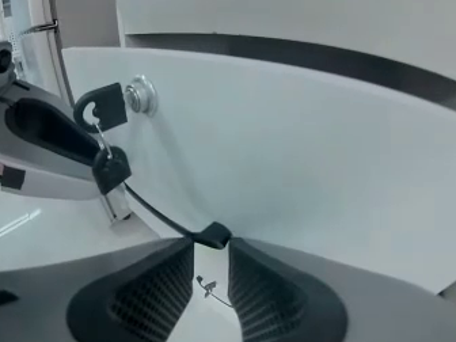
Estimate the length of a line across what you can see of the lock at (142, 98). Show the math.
Actual size ≈ 1.9 cm
Opposite edges: (128, 84), (155, 111)
Size in pixels = √((155 − 128)² + (111 − 84)²) = 38 px
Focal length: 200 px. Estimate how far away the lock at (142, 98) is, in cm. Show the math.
Distance from the camera = focal length × actual size ÷ size in pixels = 200 × 1.9 ÷ 38 = 10.0 cm
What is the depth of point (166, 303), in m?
0.063
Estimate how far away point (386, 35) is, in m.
0.082
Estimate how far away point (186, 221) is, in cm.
12.1
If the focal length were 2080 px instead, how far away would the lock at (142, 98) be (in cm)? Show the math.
Distance from the camera = focal length × actual size ÷ size in pixels = 2080 × 1.9 ÷ 38 = 104.0 cm
